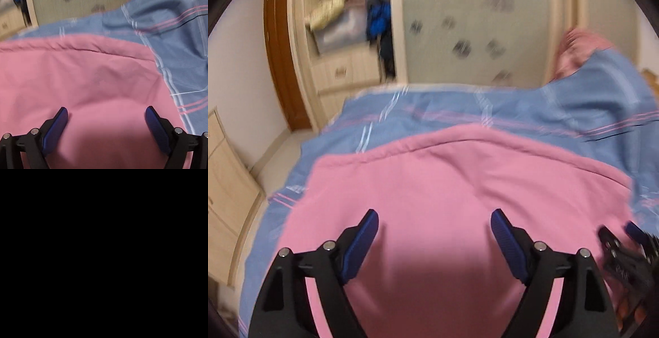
<question>Can you tell me whether the striped sheet at (191, 49) or the spot at pixel (173, 83) is closer to the camera? Tell me briefly.</question>
<answer>The spot at pixel (173, 83), I think.</answer>
<question>Looking at this photo, what's the depth of the spot at pixel (154, 9) in centimeters? Tell me briefly.</question>
<answer>Roughly 36.1 centimeters.</answer>
<question>Estimate the real-world distance between the spot at pixel (30, 17) and the striped sheet at (191, 49). Use centimeters. Tell me briefly.</question>
<answer>roughly 100.1 centimeters</answer>
